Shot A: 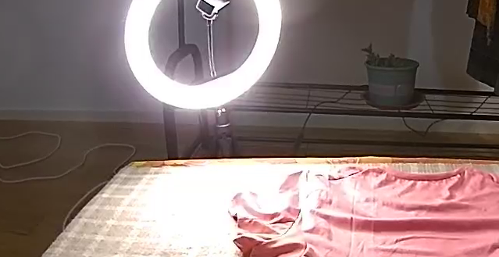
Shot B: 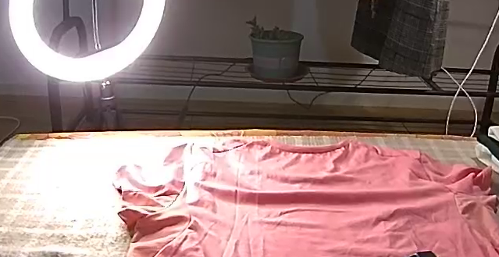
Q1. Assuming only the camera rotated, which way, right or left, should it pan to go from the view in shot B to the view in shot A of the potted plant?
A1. left

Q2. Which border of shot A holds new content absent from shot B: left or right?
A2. left

